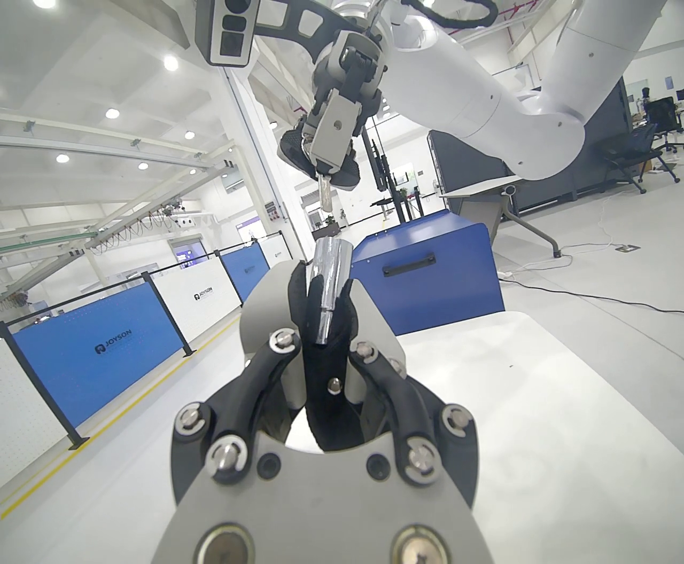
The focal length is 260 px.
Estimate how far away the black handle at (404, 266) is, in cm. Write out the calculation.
Real size ≈ 14.1 cm
Endpoints: (383, 273), (436, 257)
Size in pixels = √((436 - 383)² + (273 - 257)²) = 55 px
Depth = focal length · real size / size in pixels = 260 · 14.1 / 55 = 66.7 cm
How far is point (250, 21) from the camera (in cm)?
16.6
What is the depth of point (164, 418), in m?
1.990
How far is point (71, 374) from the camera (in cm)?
230.5
